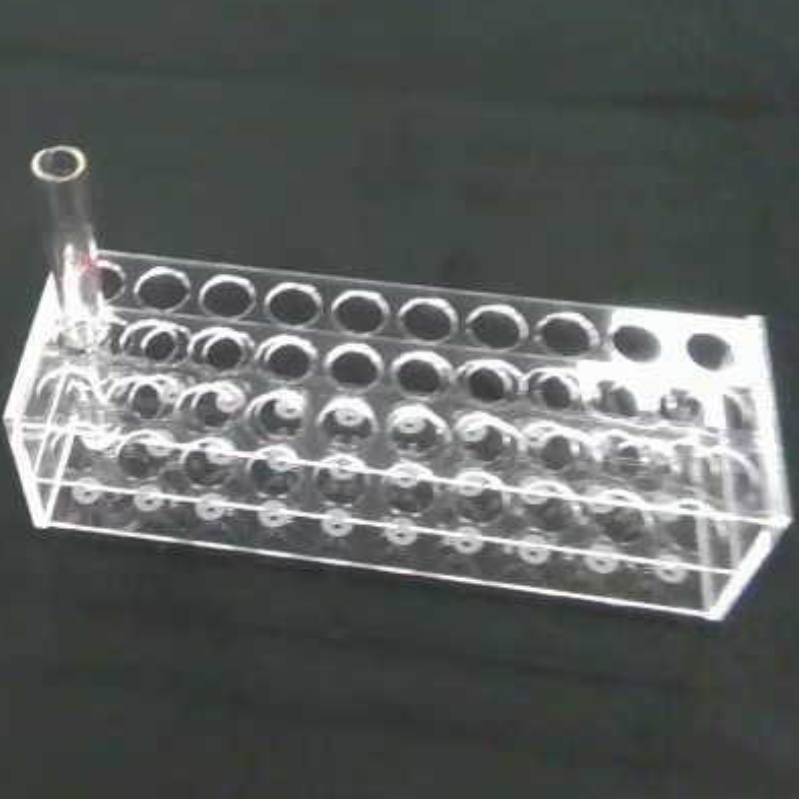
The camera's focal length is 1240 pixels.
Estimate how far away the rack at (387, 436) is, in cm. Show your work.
Actual size: about 25.1 cm
Opposite edges: (28, 333), (781, 437)
Size in pixels = sqrt((781 - 28)^2 + (437 - 333)^2) = 760 px
Depth = focal length * actual size / size in pixels = 1240 * 25.1 / 760 = 41.0 cm
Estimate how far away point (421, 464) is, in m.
0.43
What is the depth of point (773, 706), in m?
0.42
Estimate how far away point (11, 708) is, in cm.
42.5
